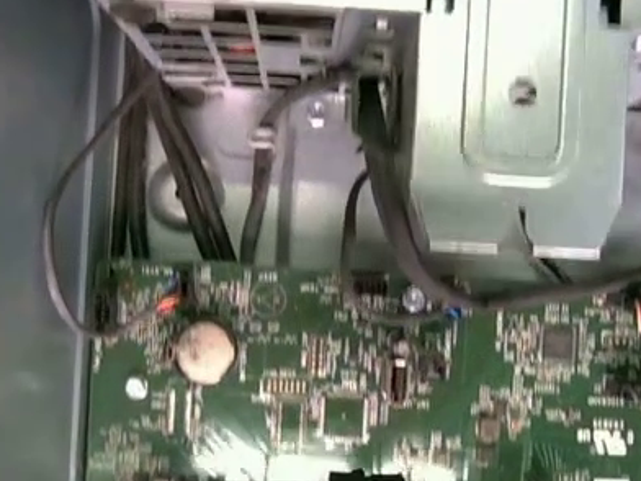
The spot at (543, 148) and the spot at (350, 159): which of them is farther from the lens? spot at (350, 159)
The spot at (385, 40) and the spot at (197, 306): which of them is farther from the lens? spot at (197, 306)
The spot at (416, 393) and the spot at (43, 40): which of them is farther from the lens? spot at (416, 393)
